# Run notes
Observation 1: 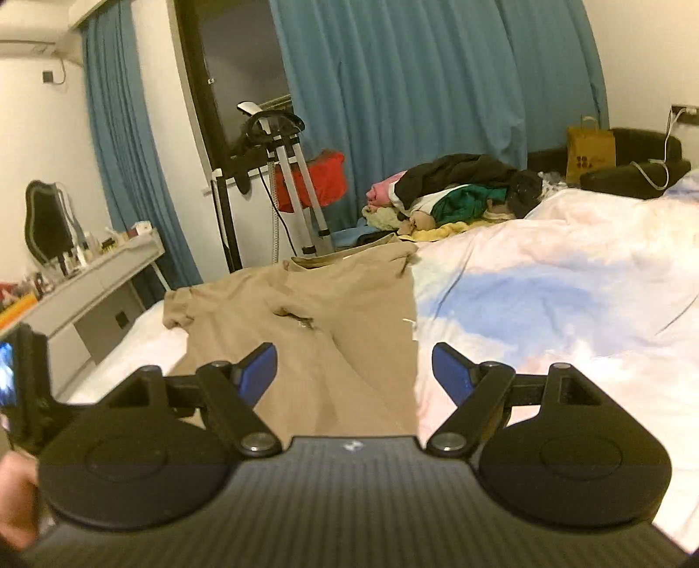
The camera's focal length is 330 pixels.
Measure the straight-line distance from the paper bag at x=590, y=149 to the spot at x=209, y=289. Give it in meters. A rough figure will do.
Around 1.6 meters.

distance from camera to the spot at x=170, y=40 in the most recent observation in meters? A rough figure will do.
Roughly 1.4 meters.

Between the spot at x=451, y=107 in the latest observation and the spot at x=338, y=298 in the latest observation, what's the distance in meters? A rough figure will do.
They're about 1.3 meters apart.

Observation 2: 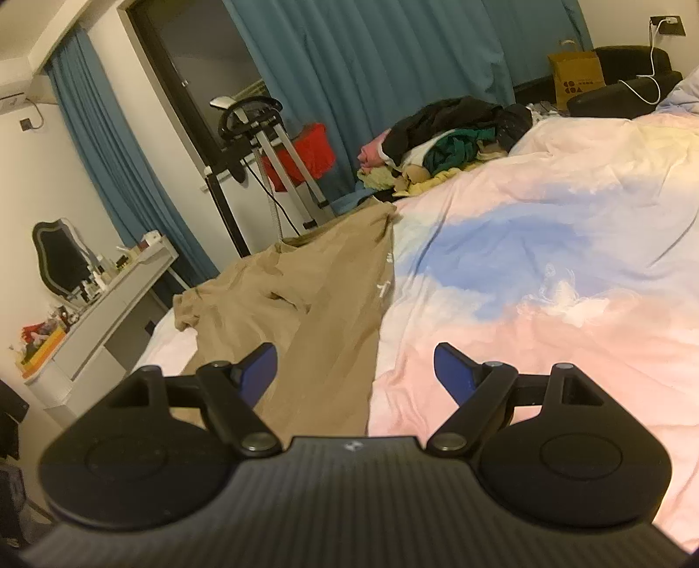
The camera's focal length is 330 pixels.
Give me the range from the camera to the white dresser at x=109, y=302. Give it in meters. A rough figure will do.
Somewhere near 1.2 meters.

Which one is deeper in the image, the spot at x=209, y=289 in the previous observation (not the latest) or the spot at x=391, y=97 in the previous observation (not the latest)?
I'd go with the spot at x=391, y=97 in the previous observation (not the latest).

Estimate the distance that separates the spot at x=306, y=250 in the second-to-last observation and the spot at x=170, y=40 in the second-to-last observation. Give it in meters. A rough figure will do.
Straight line: 1.7 meters.

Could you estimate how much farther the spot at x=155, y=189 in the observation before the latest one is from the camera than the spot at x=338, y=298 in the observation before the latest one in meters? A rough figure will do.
Looks like 1.1 meters.

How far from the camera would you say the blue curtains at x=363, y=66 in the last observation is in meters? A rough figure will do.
Estimated at 1.4 meters.

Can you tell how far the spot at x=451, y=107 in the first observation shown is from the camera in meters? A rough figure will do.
The spot at x=451, y=107 in the first observation shown sits about 1.4 meters away.

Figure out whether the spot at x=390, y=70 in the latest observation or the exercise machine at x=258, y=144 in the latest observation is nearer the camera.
The exercise machine at x=258, y=144 in the latest observation is closer.

